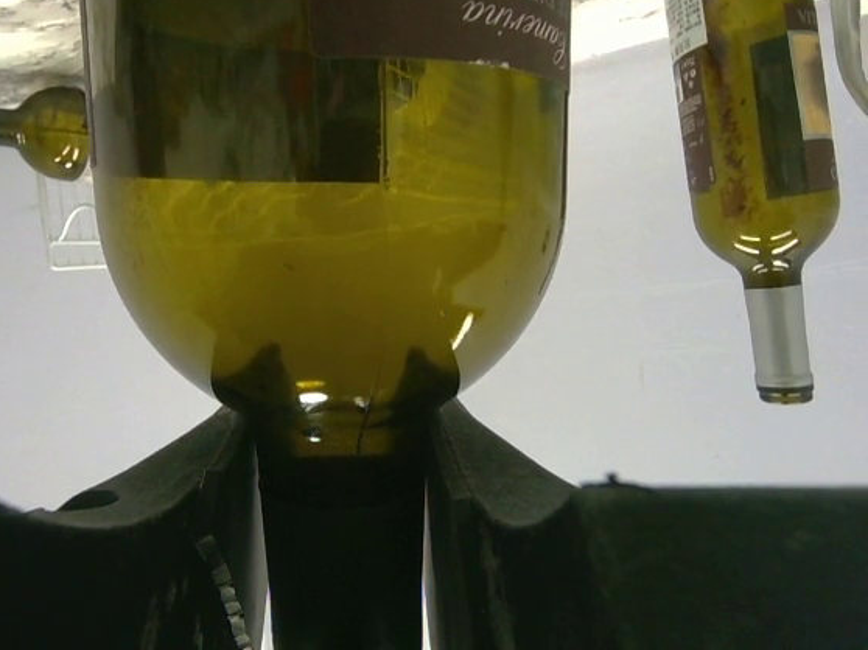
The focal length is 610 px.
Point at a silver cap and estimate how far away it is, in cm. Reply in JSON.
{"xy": [777, 308], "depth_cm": 35.0}
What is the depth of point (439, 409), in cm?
10.0
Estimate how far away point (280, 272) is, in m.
0.08
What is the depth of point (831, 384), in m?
0.54
